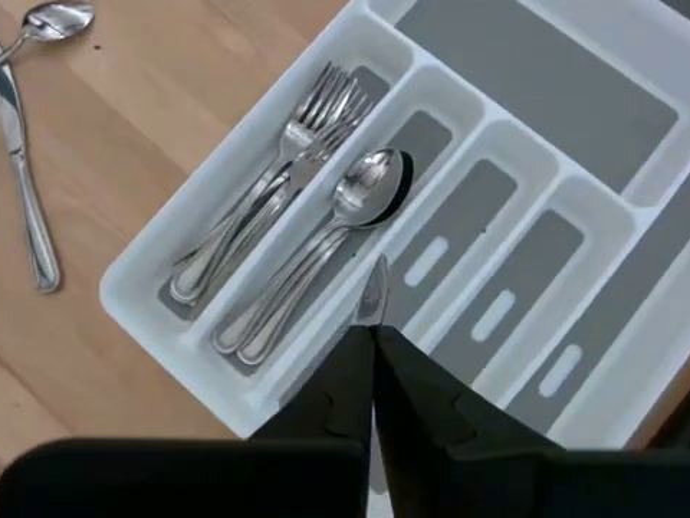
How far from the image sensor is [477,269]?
0.994 ft

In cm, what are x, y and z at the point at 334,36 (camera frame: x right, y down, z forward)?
(-0.8, -15.0, 31.3)

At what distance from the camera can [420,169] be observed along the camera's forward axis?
1.121 feet

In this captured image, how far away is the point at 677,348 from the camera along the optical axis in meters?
0.28

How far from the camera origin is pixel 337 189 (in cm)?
31.7

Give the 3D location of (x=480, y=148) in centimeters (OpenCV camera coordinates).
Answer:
(9.5, -7.8, 33.2)

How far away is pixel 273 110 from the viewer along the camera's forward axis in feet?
1.02

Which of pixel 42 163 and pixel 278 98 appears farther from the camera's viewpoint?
pixel 42 163

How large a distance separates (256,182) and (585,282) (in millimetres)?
229

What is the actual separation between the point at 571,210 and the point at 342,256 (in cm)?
16.4

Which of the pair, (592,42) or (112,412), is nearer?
(112,412)

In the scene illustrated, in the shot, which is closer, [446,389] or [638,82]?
[446,389]

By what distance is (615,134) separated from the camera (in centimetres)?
34.8

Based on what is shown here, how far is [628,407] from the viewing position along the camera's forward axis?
0.919 feet

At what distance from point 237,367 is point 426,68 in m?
0.24

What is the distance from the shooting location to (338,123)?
1.060ft

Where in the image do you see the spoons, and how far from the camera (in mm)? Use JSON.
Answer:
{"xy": [324, 229], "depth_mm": 322}

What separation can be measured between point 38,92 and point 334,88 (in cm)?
23.6
